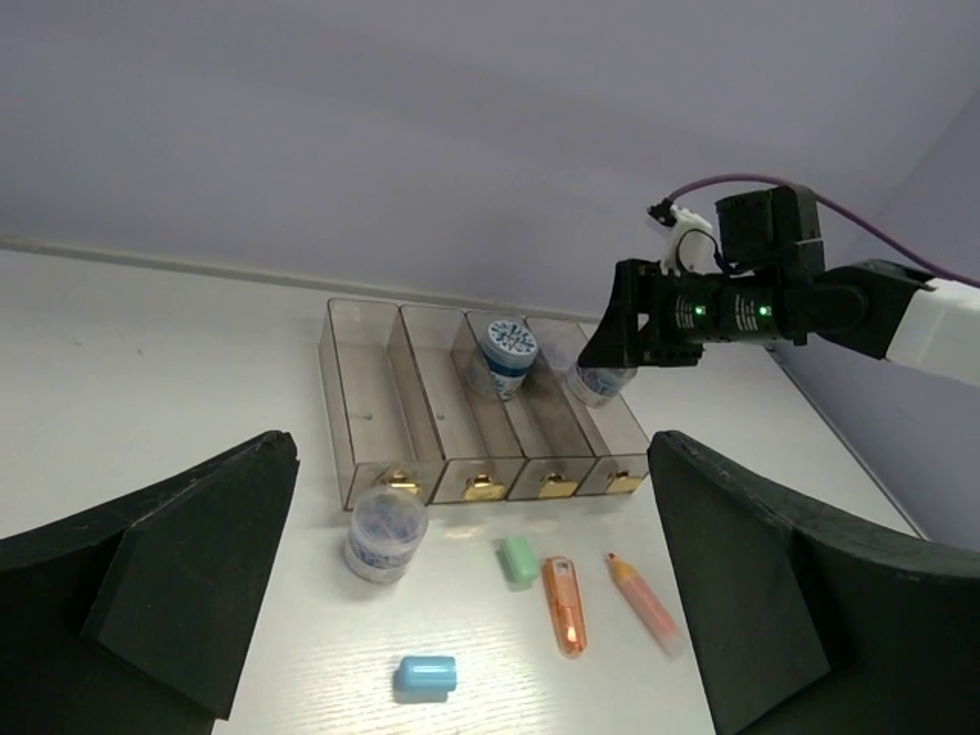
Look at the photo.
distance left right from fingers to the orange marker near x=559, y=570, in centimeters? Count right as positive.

6.4

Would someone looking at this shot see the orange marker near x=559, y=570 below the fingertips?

yes

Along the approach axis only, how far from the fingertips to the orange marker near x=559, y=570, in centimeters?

11.8

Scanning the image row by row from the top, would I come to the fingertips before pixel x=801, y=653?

yes

